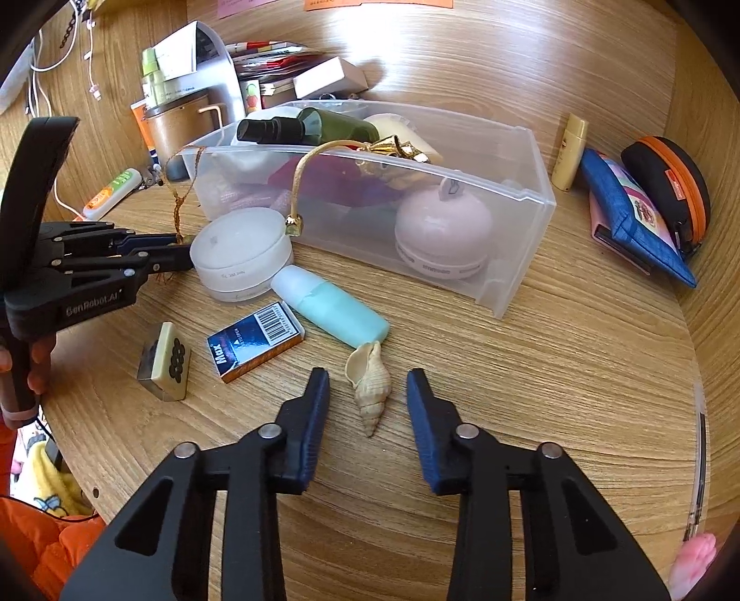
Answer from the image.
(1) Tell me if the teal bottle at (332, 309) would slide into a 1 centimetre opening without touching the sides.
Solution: No
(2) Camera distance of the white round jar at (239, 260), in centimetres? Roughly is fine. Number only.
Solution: 14
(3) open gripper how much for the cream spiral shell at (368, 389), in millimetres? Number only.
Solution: 16
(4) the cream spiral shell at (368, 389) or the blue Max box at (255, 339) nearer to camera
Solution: cream spiral shell
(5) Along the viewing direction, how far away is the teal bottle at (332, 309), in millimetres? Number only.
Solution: 142
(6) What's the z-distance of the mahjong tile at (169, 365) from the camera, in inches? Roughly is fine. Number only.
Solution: 4
